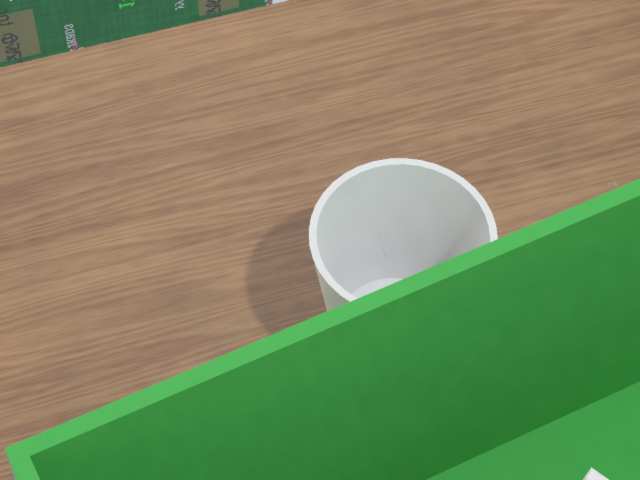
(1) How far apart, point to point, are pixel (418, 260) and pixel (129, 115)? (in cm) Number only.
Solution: 16.5
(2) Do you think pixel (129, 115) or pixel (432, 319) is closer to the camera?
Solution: pixel (432, 319)
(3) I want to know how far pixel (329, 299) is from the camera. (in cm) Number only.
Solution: 70.8
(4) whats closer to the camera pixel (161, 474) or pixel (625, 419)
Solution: pixel (161, 474)
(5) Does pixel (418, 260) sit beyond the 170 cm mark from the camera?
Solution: no
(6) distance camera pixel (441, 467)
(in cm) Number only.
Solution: 72.2
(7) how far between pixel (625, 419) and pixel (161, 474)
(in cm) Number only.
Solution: 23.4
